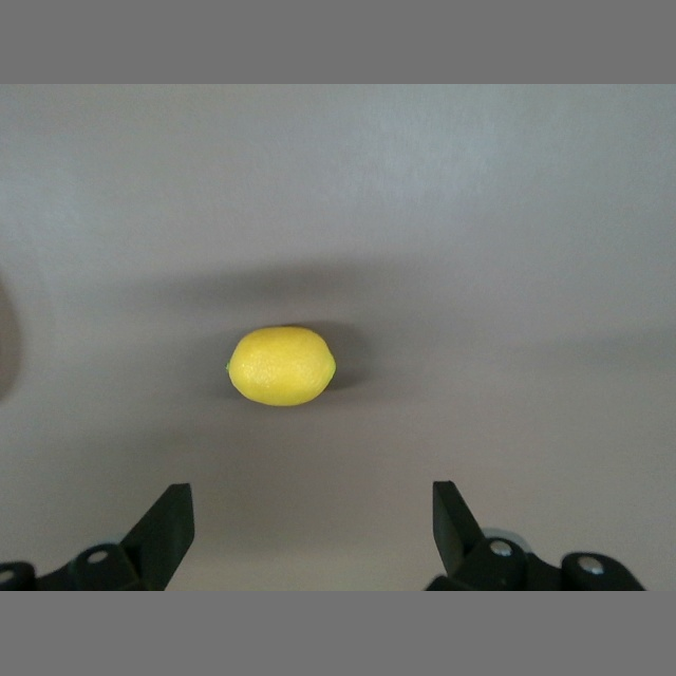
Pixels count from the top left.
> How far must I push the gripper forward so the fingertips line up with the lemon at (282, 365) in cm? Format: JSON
{"result_cm": 15.2}
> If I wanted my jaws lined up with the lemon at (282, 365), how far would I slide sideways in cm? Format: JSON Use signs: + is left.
{"left_cm": 3.2}
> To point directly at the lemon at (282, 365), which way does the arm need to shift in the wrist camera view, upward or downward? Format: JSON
{"result": "up"}
